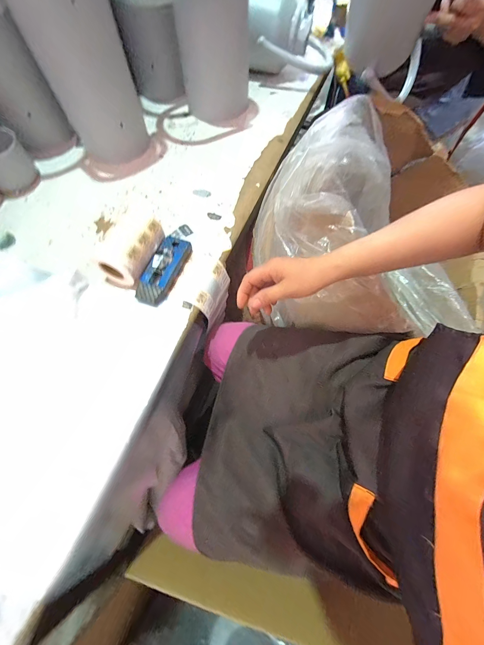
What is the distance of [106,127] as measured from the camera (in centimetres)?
55.5

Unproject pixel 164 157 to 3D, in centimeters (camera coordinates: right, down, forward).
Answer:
(-18.8, -39.9, 62.1)

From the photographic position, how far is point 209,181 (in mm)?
584

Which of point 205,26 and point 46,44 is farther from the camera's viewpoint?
point 205,26

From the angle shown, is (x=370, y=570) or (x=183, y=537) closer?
(x=370, y=570)

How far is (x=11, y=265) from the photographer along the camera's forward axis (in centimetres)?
47.0

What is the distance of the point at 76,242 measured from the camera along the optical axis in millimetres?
515

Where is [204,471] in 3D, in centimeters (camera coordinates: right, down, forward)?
(-6.4, 25.4, 43.9)

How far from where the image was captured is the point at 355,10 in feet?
1.817

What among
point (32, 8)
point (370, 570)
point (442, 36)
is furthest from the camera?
point (442, 36)

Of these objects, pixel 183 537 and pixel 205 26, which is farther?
pixel 205 26

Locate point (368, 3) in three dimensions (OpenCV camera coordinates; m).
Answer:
(0.263, -0.664, 0.535)

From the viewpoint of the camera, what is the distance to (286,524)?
387mm

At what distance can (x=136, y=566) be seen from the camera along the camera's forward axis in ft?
1.457

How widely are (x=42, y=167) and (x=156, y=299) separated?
1.572 feet

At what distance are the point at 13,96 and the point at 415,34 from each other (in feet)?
3.001

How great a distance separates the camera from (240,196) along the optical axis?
56.7cm

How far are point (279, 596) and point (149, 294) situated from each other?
0.592 m

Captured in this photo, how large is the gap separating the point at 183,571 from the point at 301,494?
26.1cm

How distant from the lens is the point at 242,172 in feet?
1.975

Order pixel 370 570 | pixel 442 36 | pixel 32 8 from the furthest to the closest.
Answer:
pixel 442 36 → pixel 32 8 → pixel 370 570

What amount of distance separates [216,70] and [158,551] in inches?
42.89

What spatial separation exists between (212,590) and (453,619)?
1.340 feet
